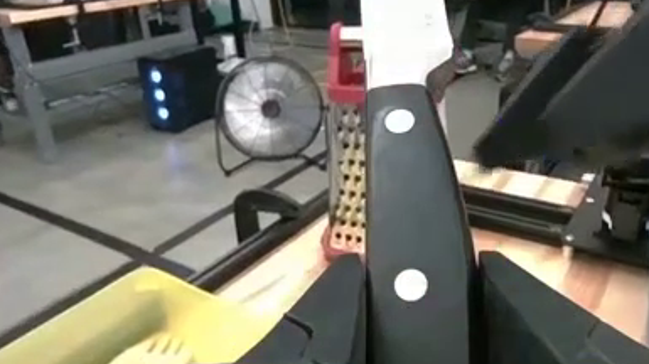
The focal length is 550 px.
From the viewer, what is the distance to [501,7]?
383.9cm

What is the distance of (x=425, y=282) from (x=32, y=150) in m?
3.898

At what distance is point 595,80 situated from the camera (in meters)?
0.141

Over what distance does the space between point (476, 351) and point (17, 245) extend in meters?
2.759

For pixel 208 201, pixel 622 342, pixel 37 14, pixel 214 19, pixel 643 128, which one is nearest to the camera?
pixel 622 342

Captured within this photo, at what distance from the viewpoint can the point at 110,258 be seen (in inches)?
91.51

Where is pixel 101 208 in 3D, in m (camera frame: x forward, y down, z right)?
(2.757, 0.126, -1.058)

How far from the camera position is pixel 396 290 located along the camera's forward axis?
0.098 meters

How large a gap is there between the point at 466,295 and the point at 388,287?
14mm

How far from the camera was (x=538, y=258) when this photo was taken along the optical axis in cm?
59.6

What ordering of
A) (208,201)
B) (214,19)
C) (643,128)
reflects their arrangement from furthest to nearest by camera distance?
(214,19)
(208,201)
(643,128)

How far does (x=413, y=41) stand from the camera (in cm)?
12.9

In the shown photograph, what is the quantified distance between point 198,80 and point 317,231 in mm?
3208

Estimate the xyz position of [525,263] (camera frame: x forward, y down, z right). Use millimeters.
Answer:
(592, 92, 226)

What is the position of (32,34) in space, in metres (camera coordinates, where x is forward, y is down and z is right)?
(3.525, -0.896, -1.755)

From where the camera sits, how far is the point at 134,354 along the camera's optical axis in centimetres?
49.2

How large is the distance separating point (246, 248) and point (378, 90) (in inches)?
21.17

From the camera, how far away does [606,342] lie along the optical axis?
0.065m

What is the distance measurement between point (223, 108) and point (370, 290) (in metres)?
2.873

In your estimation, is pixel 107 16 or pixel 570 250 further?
pixel 107 16

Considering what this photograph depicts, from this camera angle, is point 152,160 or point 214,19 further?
point 214,19

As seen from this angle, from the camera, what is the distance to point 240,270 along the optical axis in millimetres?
623

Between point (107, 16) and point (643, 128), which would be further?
point (107, 16)
